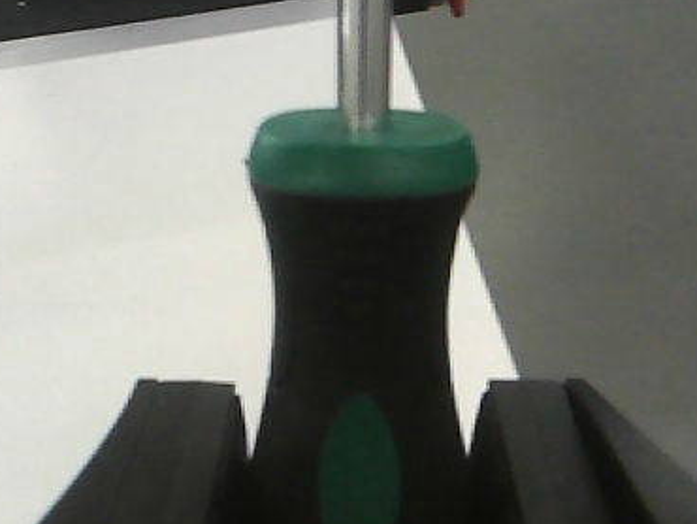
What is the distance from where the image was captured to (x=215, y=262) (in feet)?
2.28

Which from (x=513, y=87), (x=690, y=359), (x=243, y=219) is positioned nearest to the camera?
(x=243, y=219)

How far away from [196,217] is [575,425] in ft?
2.15

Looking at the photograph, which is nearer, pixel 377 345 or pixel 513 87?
pixel 377 345

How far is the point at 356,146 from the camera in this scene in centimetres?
9.3

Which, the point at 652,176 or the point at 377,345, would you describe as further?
the point at 652,176

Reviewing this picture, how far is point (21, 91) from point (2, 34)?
0.410ft

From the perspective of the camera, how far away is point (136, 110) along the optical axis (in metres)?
0.87

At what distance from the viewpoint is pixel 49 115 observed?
0.88m

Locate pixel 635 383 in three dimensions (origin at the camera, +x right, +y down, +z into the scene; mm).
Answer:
(461, 194, 1514)

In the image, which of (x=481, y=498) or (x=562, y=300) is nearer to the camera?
(x=481, y=498)

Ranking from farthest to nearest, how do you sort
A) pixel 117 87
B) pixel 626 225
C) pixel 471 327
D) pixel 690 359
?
1. pixel 626 225
2. pixel 690 359
3. pixel 117 87
4. pixel 471 327

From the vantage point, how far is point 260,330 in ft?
2.09

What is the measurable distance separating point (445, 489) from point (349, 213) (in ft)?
0.10

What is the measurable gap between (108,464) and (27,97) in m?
0.89

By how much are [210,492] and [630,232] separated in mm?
1785

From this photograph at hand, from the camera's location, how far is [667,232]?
1772 mm

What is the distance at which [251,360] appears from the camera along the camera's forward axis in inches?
24.24

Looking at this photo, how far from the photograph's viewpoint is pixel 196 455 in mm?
95

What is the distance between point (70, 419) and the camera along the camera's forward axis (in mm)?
595

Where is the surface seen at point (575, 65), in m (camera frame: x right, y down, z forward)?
(0.556, -0.484, 2.258)

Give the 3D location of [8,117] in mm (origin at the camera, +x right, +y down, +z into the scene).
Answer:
(-322, -137, 886)

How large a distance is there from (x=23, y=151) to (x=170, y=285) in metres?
0.26
